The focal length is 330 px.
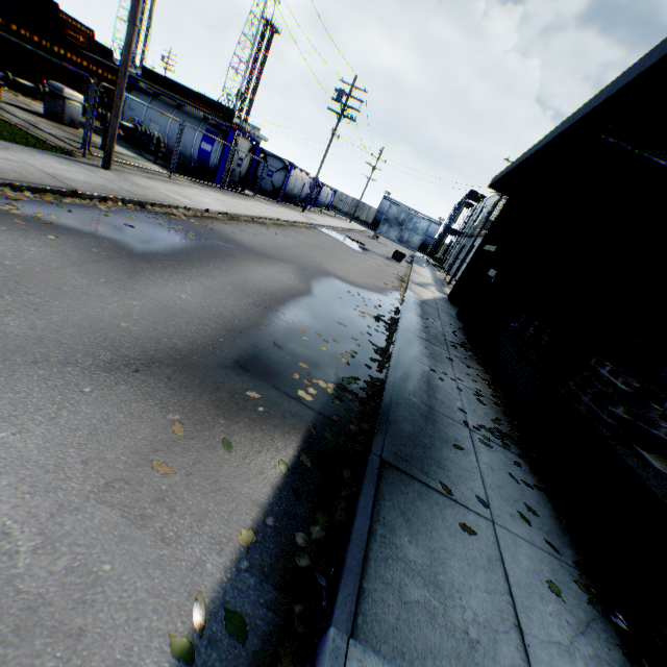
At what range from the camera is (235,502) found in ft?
8.86

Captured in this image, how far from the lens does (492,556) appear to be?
3131mm

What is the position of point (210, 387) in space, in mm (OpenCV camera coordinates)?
(-1410, 613, 3807)

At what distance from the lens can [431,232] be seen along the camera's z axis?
5988 cm

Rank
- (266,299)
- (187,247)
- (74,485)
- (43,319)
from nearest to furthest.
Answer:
(74,485) < (43,319) < (266,299) < (187,247)

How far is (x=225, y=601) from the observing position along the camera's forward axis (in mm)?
2094

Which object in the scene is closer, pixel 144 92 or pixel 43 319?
pixel 43 319

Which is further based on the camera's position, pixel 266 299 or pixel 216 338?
pixel 266 299

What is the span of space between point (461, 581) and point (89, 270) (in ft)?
19.4

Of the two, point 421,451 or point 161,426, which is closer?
point 161,426

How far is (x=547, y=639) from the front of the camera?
261cm

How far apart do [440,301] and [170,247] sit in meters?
12.8

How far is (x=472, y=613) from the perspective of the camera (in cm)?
253

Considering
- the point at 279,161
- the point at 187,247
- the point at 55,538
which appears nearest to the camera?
the point at 55,538

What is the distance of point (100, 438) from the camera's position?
2.69 meters

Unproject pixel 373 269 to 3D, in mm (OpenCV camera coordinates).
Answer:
(2134, -3408, 17734)

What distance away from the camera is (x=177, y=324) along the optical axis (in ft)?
15.3

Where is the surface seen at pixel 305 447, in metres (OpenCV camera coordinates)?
(-0.30, 1.24, 3.62)

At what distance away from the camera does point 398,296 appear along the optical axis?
1395 cm

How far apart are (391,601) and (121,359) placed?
3368 millimetres

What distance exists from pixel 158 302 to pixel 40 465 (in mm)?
3034

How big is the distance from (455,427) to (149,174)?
13.7 meters

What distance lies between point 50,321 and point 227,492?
277 cm
